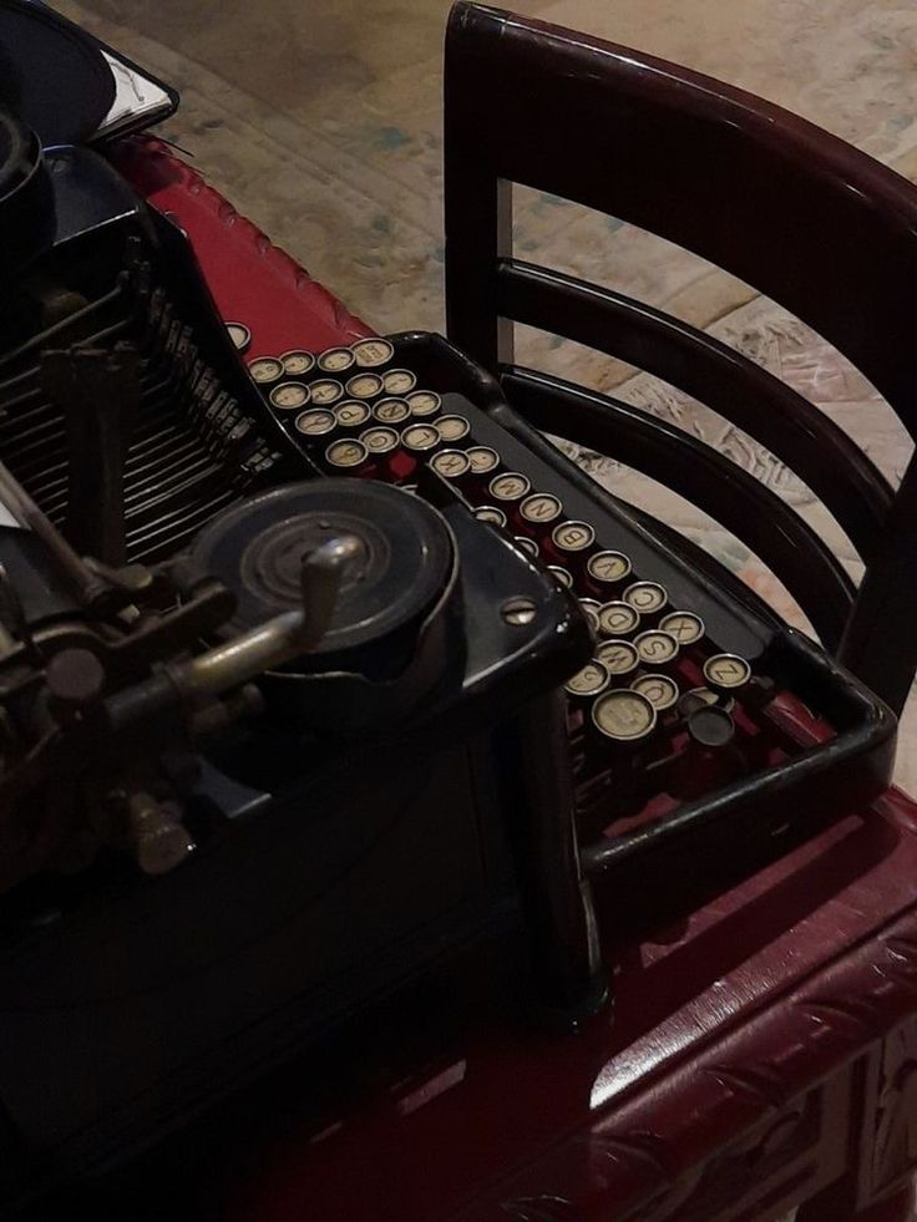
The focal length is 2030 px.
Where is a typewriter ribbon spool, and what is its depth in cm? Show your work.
Location: (369, 597)
Edges: (247, 500), (434, 684)
Apparent span = √((434 - 247)² + (684 - 500)²) = 262 px
True span ≈ 6.2 cm
Distance from the camera = focal length × true span / apparent span = 2030 × 6.2 / 262 = 48.0 cm
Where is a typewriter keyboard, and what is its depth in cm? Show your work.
Location: (632, 592)
Edges: (283, 353), (776, 766)
Apparent span = √((776 - 283)² + (766 - 353)²) = 643 px
True span ≈ 20.4 cm
Distance from the camera = focal length × true span / apparent span = 2030 × 20.4 / 643 = 64.4 cm
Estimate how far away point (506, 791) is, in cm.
52.1
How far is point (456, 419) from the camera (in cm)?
70.1
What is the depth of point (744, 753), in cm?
61.9
